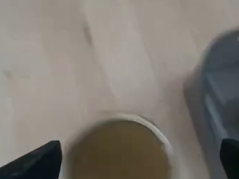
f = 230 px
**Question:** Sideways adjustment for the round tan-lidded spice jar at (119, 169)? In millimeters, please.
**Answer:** Just about 11 millimeters to the left.

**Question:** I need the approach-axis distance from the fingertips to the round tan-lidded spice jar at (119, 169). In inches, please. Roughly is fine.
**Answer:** 4 inches.

